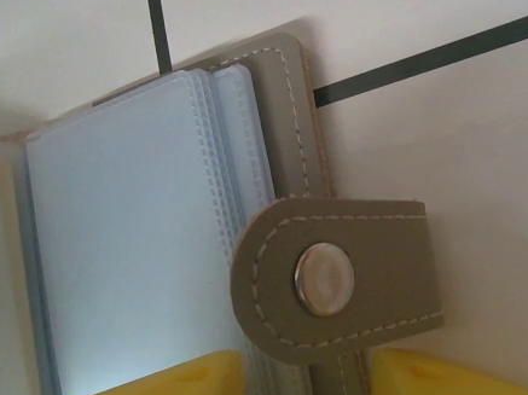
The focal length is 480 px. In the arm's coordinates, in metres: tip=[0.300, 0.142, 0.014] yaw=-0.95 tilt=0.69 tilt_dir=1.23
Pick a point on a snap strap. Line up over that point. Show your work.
Snap strap: at (330, 278)
Going straight down, the gripper lands at: (309, 374)
Gap right in the image ≈ 0.016 m
Gap up in the image ≈ 0.021 m
Image right, in the arm's axes = (cos(yaw), sin(yaw)) = (cos(-0.95), sin(-0.95)) = (0.582, -0.813)
Image up, in the arm's axes = (-sin(yaw), cos(yaw)) = (0.813, 0.582)
Move = gap right × image right + gap up × image up = 0.016 × (0.582, -0.813) + 0.021 × (0.813, 0.582) = (0.026, -0.001) m
New position = tip + move = (0.300, 0.142) + (0.026, -0.001) = (0.326, 0.141) m
Length of the move = √(0.026² + (-0.001)²) = 0.026 m
Already lined up (within 0.02 m)? 0.026 ≥ 0.02, so no
